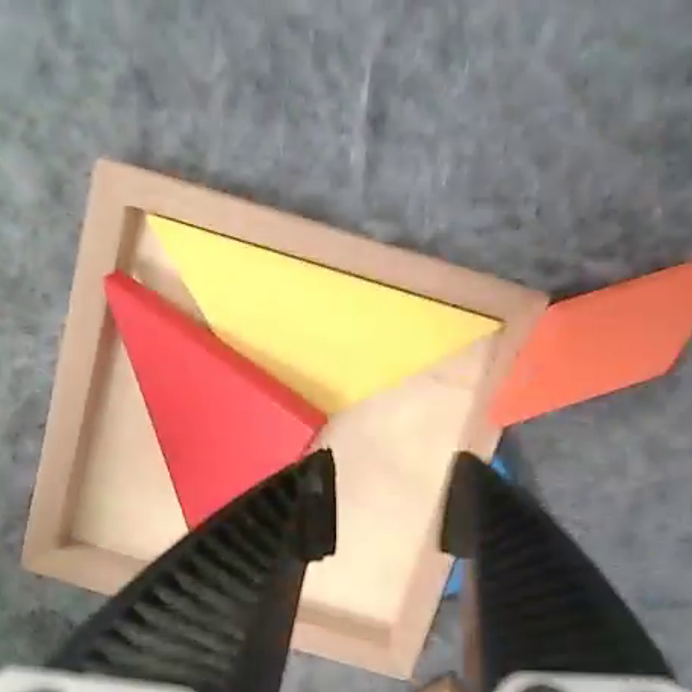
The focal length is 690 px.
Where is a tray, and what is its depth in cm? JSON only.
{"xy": [70, 411], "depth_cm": 19.6}
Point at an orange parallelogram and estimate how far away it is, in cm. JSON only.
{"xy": [610, 341], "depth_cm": 17.2}
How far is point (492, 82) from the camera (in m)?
0.172
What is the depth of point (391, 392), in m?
0.189
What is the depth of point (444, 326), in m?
0.179
